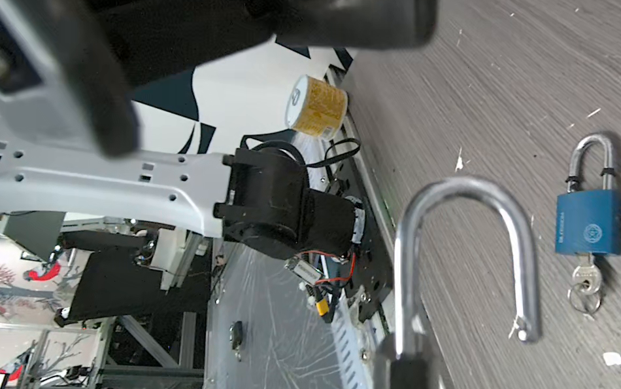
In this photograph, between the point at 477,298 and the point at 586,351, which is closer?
the point at 586,351

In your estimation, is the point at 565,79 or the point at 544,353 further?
the point at 565,79

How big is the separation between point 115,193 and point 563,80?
37.5 cm

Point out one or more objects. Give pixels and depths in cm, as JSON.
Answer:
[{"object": "held padlock", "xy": [408, 279], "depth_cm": 7.9}]

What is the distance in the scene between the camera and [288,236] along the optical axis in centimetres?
44.3

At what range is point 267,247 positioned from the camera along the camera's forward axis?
451 millimetres

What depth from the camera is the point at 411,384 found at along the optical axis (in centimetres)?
7.5

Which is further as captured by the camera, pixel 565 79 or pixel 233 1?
pixel 565 79

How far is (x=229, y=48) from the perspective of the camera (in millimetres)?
133

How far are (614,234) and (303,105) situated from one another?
0.440m

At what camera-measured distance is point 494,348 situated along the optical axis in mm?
289

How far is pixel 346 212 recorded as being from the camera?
1.539 ft

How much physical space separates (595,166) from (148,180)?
0.362 metres

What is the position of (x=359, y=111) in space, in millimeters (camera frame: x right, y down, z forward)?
(68, -103, 578)

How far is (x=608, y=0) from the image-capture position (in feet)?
0.834

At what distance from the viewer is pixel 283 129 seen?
0.775 metres

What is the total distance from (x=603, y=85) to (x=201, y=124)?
24.41 inches

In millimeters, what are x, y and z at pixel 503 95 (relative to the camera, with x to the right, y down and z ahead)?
(157, -76, 331)
